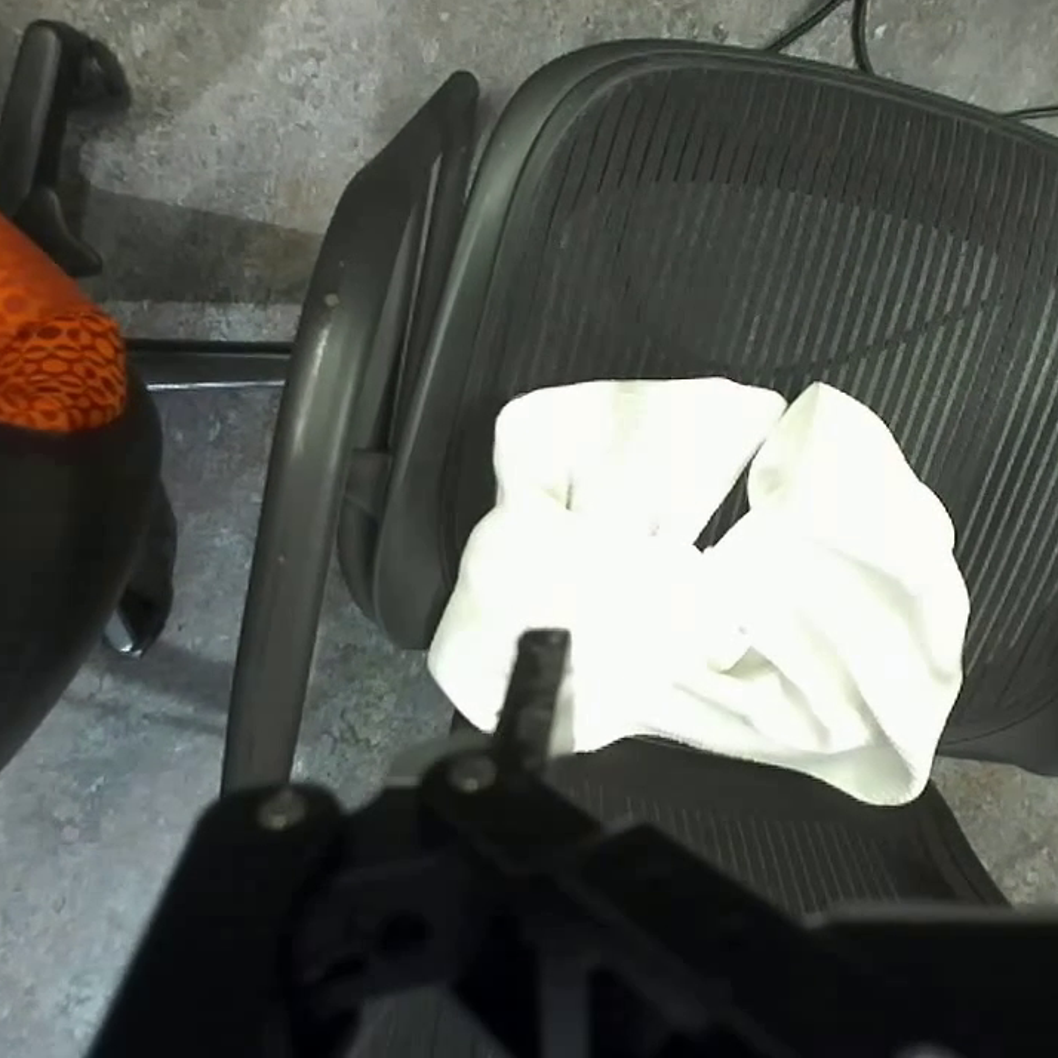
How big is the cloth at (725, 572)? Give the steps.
Actual size ≈ 30.5 cm
Edges: (474, 530), (966, 613)
Size in pixels = √((966 - 474)² + (613 - 530)²) = 499 px
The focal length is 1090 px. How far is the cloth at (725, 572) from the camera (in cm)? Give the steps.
Distance = focal length · actual size / size in pixels = 1090 · 30.5 / 499 = 66.6 cm
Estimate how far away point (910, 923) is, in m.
0.096
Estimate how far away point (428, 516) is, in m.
0.662
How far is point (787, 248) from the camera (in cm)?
66.3
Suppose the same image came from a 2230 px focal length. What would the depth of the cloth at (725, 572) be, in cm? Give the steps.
Distance = focal length · actual size / size in pixels = 2230 · 30.5 / 499 = 136.3 cm
